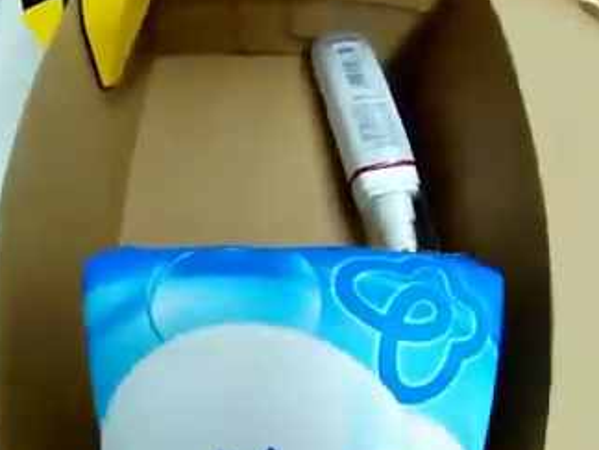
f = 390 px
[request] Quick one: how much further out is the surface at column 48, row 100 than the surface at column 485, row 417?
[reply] 3.9 centimetres.
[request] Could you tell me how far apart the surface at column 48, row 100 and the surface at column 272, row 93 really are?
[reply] 11.7 centimetres.
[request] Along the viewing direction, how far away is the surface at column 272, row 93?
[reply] 19.9 centimetres.
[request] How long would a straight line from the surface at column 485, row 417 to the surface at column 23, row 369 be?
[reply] 12.8 centimetres.
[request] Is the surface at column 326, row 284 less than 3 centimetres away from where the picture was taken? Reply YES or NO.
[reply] NO.
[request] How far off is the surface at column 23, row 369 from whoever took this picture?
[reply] 9.2 centimetres.
